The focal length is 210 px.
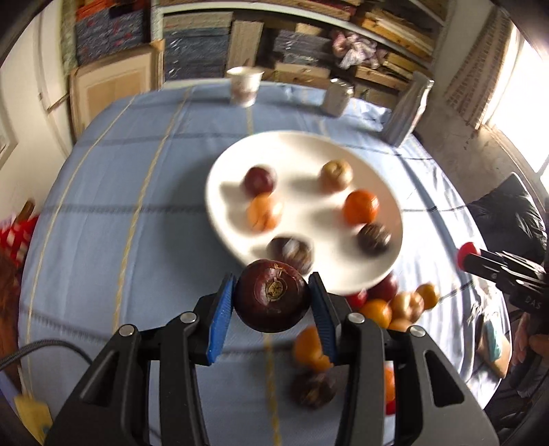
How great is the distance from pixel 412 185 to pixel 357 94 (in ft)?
3.722

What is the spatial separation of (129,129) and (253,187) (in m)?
0.320

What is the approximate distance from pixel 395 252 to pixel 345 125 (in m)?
0.361

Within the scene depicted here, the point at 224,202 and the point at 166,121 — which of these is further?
the point at 166,121

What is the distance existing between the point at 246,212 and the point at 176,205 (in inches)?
3.56

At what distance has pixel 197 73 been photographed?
96.9 cm

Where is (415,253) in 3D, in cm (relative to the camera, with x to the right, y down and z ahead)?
(21.9, 4.1, 26.7)

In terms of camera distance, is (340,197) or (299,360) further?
(340,197)

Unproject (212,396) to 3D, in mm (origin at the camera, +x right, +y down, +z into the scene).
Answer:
(-53, 154, 140)

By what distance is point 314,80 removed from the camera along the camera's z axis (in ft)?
3.620

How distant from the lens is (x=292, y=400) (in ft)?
0.483

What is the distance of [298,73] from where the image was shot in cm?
105.1

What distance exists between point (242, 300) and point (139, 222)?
0.646 ft

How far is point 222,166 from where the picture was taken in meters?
0.250

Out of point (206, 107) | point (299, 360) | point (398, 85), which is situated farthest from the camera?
point (398, 85)

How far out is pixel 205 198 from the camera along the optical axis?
0.259 m

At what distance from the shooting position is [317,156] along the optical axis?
0.323 metres

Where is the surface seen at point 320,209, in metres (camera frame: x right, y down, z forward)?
(0.064, -0.022, 0.269)

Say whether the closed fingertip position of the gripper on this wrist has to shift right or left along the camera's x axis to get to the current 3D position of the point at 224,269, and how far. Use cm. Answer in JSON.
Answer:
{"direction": "left", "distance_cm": 4.9}

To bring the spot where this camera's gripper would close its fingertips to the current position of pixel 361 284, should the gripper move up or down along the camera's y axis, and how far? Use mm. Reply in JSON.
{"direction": "down", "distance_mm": 22}

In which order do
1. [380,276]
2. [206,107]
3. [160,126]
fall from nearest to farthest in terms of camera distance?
[380,276], [160,126], [206,107]

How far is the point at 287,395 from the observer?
15.0 cm

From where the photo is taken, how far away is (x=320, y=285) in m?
0.102

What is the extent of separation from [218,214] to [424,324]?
29.3cm

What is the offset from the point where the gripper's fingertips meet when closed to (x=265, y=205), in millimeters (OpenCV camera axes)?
(-6, -57, 86)

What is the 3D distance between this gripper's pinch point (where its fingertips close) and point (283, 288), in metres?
0.025

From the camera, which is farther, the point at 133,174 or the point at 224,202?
the point at 133,174
